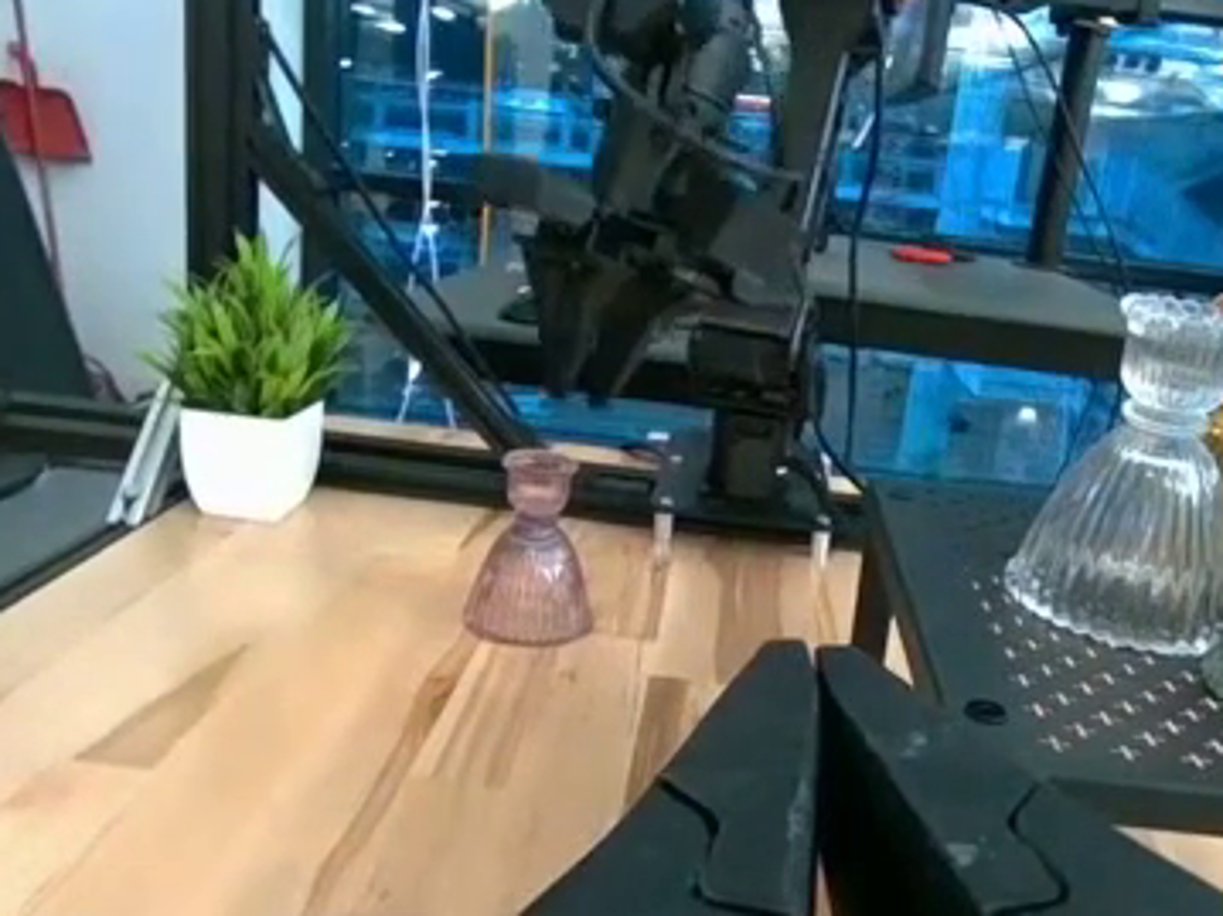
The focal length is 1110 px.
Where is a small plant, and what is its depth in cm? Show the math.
Location: (250, 325)
Edge pixels: (184, 397), (313, 290)
Span in the image = sqrt((313 - 184)^2 + (397 - 290)^2) = 168 px
Physical span ≈ 10.0 cm
Depth = focal length * physical span / span in the image = 1110 * 10.0 / 168 = 66.1 cm
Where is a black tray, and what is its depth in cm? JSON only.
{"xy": [1098, 713], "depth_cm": 26.1}
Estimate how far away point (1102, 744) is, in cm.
24.6
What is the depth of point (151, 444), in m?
0.682
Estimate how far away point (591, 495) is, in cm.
76.4
